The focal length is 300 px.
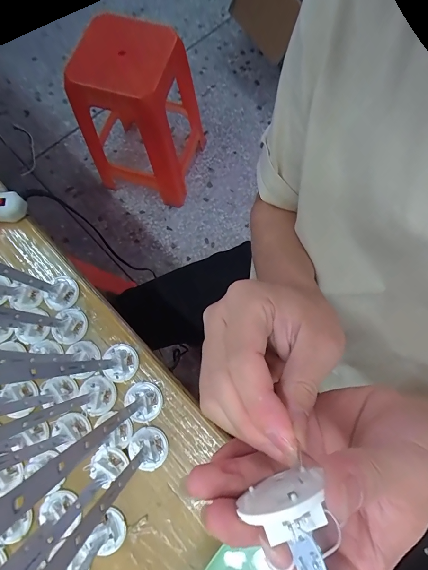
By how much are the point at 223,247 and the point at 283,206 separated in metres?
0.87

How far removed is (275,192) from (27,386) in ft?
1.09

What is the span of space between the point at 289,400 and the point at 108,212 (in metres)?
1.24

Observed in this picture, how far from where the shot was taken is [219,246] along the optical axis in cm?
119.5

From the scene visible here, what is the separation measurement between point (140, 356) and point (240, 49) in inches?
66.21

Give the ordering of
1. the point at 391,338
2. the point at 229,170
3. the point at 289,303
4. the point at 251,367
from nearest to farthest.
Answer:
the point at 251,367, the point at 289,303, the point at 391,338, the point at 229,170

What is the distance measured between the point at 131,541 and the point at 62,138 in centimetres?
145.1

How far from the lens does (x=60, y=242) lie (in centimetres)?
119.4

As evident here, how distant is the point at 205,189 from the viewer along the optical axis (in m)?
1.25

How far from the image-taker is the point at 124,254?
1154 mm

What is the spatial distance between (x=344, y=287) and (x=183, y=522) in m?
0.28

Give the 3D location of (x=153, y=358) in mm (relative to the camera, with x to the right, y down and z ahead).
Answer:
(-66, 80, 322)

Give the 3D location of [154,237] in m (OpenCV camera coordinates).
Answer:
(-0.241, -0.189, 1.199)

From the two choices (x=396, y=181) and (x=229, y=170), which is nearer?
(x=396, y=181)

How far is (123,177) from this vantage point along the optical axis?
1121mm

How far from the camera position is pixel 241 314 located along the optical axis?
154mm

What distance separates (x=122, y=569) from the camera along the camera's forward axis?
277 mm

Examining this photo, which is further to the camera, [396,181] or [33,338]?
[33,338]

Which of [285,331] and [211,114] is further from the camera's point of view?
[211,114]

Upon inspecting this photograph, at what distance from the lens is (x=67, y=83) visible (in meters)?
0.77

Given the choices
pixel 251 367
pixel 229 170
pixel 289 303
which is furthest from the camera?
pixel 229 170

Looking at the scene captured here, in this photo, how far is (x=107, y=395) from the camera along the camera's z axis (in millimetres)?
308

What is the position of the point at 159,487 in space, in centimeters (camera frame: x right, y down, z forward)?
(-5.3, 19.9, 29.1)
